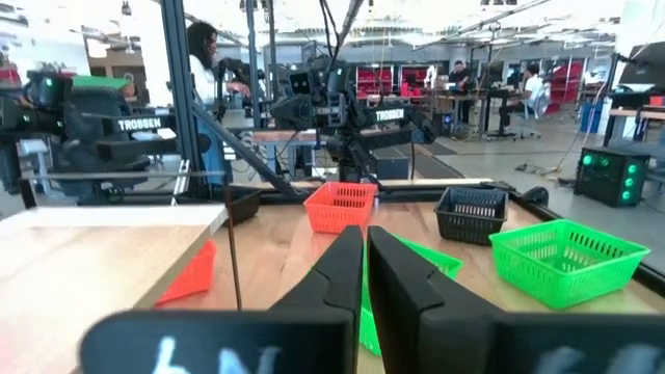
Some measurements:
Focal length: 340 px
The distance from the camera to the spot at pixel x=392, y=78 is 3933 mm.
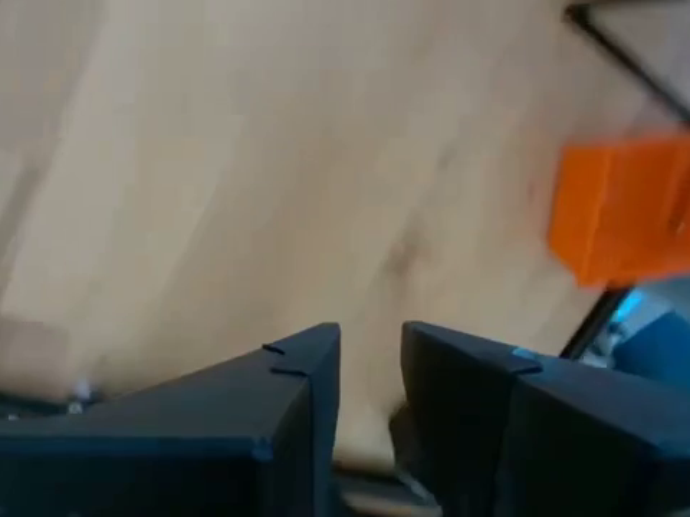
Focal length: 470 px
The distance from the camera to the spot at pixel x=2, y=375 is 310 mm.
